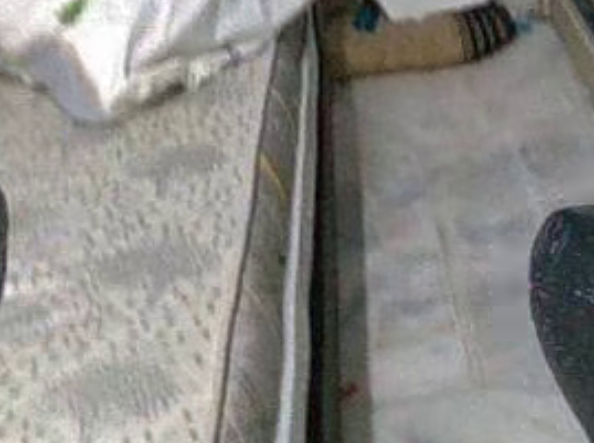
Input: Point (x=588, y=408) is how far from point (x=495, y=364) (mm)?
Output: 1103 millimeters
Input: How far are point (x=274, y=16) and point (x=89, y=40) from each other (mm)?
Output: 230 millimeters
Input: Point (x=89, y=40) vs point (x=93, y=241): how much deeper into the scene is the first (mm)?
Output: 152 millimeters
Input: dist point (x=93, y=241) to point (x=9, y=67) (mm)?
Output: 374 millimeters
